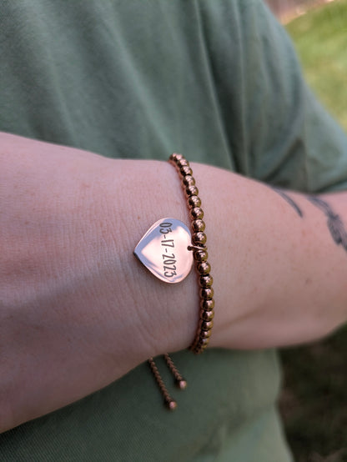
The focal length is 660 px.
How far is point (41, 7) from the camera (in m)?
0.21
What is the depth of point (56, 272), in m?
0.18
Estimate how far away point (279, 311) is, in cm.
23.4
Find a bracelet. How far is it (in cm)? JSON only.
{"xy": [178, 263], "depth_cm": 19.5}
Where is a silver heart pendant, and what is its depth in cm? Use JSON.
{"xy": [166, 250], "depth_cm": 19.3}
